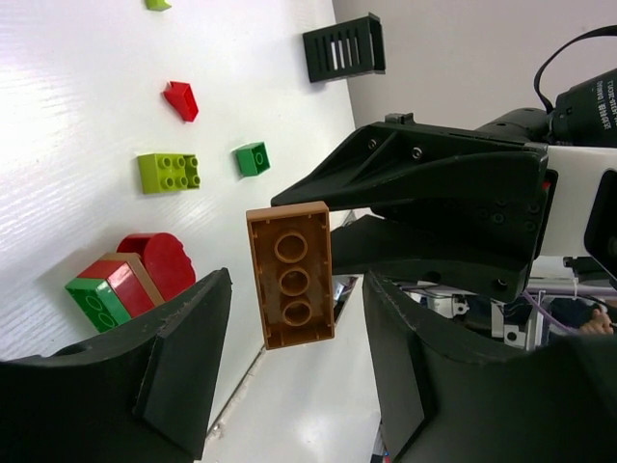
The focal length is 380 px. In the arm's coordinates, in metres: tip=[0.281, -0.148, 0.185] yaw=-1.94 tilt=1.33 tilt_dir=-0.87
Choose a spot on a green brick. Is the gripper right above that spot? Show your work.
Green brick: at (93, 294)
Spot straight below the gripper: (37, 284)
Gap right in the picture ≈ 0.024 m
Gap up in the picture ≈ -0.007 m
Picture right, in the arm's axes = (cos(yaw), sin(yaw)) = (cos(-1.94), sin(-1.94)) = (-0.361, -0.933)
Picture up, in the arm's axes = (-sin(yaw), cos(yaw)) = (0.933, -0.361)
Move = gap right × picture right + gap up × picture up = 0.024 × (-0.361, -0.933) + (-0.007) × (0.933, -0.361) = (-0.015, -0.020) m
New position = tip + move = (0.281, -0.148) + (-0.015, -0.020) = (0.266, -0.168) m
Distance to move = √((-0.015)² + (-0.020)²) = 0.025 m
Lined up (within 0.02 m)? 0.025 ≥ 0.02, so no
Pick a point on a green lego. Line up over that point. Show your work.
Green lego: at (252, 156)
Spot straight below the gripper: (37, 284)
Gap right in the picture ≈ 0.194 m
Gap up in the picture ≈ 0.141 m
Picture right, in the arm's axes = (cos(yaw), sin(yaw)) = (cos(-1.94), sin(-1.94)) = (-0.361, -0.933)
Picture up, in the arm's axes = (-sin(yaw), cos(yaw)) = (0.933, -0.361)
Move = gap right × picture right + gap up × picture up = 0.194 × (-0.361, -0.933) + 0.141 × (0.933, -0.361) = (0.062, -0.232) m
New position = tip + move = (0.281, -0.148) + (0.062, -0.232) = (0.343, -0.380) m
Distance to move = √(0.062² + (-0.232)²) = 0.240 m
Lined up already (within 0.02 m)? 0.240 ≥ 0.02, so no
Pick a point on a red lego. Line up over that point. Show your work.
Red lego: at (178, 94)
Spot straight below the gripper: (37, 284)
Gap right in the picture ≈ 0.088 m
Gap up in the picture ≈ 0.165 m
Picture right, in the arm's axes = (cos(yaw), sin(yaw)) = (cos(-1.94), sin(-1.94)) = (-0.361, -0.933)
Picture up, in the arm's axes = (-sin(yaw), cos(yaw)) = (0.933, -0.361)
Move = gap right × picture right + gap up × picture up = 0.088 × (-0.361, -0.933) + 0.165 × (0.933, -0.361) = (0.122, -0.142) m
New position = tip + move = (0.281, -0.148) + (0.122, -0.142) = (0.403, -0.290) m
Distance to move = √(0.122² + (-0.142)²) = 0.187 m
Lined up already (within 0.02 m)? 0.187 ≥ 0.02, so no
